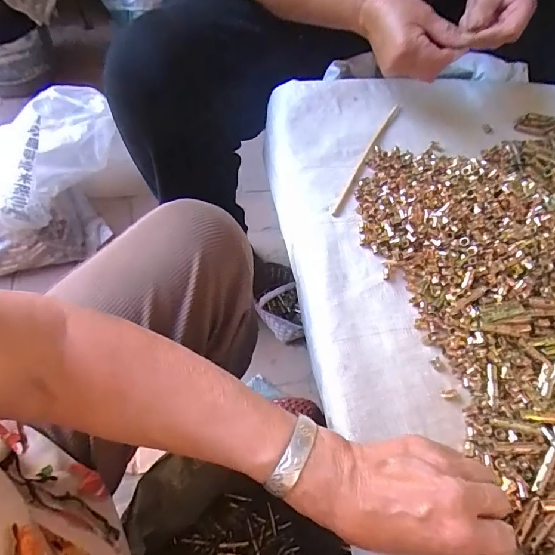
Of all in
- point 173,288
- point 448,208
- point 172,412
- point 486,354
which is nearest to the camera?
point 172,412

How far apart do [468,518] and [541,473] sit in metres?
0.123

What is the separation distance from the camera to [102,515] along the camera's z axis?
324mm

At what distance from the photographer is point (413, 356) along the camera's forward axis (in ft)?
1.277

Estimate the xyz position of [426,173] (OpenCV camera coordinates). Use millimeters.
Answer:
(171, -119, 478)

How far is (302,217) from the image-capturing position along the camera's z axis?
1.473 feet

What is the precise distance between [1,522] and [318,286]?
0.295m

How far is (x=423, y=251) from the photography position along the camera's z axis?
430 mm

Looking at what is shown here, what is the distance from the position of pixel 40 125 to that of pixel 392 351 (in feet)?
2.401

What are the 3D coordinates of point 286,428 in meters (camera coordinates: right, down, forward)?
(0.006, 0.101, 0.280)

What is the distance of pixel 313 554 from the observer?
1.877 feet

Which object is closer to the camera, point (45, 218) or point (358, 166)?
point (358, 166)

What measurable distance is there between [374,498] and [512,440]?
0.527 feet

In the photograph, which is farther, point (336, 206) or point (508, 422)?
point (336, 206)

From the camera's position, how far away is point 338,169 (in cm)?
49.0

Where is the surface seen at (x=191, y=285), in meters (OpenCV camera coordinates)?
(-0.073, 0.007, 0.353)

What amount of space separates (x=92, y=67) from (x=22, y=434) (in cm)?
95.8

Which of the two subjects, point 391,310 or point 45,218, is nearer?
point 391,310

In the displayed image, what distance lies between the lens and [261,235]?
37.63 inches

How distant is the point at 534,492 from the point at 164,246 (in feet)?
1.198

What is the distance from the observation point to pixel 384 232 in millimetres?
442

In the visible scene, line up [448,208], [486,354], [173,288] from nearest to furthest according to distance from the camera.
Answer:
1. [173,288]
2. [486,354]
3. [448,208]

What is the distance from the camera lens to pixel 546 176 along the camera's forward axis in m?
0.497
